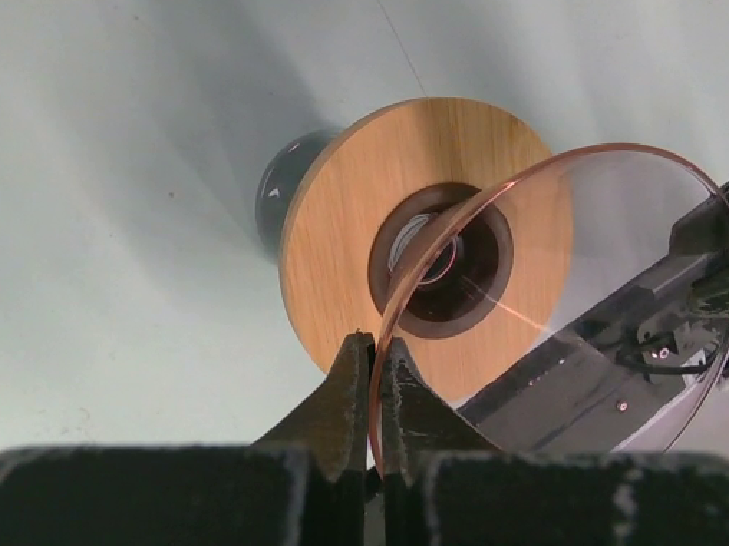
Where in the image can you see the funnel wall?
[610, 222]

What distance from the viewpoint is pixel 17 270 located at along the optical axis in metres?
0.287

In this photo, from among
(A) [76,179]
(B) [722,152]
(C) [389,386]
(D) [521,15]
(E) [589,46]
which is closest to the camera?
(C) [389,386]

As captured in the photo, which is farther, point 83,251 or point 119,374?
point 119,374

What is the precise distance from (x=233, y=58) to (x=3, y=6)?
0.101 meters

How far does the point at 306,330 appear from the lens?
19.6 cm

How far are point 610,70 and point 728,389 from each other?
35.2cm

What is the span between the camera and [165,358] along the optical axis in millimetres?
327

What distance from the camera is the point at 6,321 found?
0.291m

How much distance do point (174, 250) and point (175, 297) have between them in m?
0.027

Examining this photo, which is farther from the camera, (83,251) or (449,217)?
(83,251)

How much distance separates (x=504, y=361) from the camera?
8.90 inches

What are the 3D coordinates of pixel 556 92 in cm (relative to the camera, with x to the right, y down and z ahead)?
(12.8, -12.1, 37.2)

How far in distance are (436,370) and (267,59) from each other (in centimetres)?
19.1

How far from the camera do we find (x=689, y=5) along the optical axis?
0.392 m

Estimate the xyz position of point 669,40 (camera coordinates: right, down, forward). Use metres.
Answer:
(0.219, -0.167, 0.395)

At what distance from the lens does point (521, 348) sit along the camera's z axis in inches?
8.97

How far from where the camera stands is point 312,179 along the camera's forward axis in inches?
7.24
